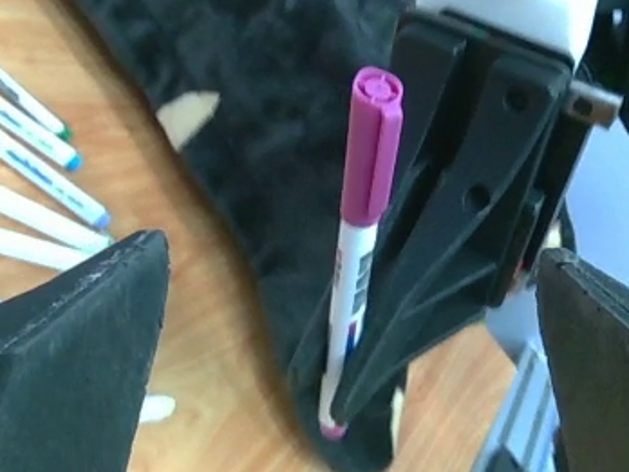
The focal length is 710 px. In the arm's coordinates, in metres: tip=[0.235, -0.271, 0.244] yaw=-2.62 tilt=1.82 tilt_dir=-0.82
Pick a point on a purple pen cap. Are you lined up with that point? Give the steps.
Purple pen cap: at (373, 140)
Going straight down, the gripper lands: below the image
Offset right in the image ≈ -0.005 m
Offset up in the image ≈ 0.028 m
Image right, in the arm's axes = (cos(yaw), sin(yaw)) = (cos(-2.62), sin(-2.62)) = (-0.867, -0.498)
Image up, in the arm's axes = (-sin(yaw), cos(yaw)) = (0.498, -0.867)
Move = offset right · image right + offset up · image up = -0.005 · (-0.867, -0.498) + 0.028 · (0.498, -0.867) = (0.018, -0.022) m
Goal = tip + move = (0.235, -0.271) + (0.018, -0.022) = (0.253, -0.293) m
Distance to move = √(0.018² + (-0.022)²) = 0.028 m
Lined up (within 0.02 m)? 0.028 ≥ 0.02, so no
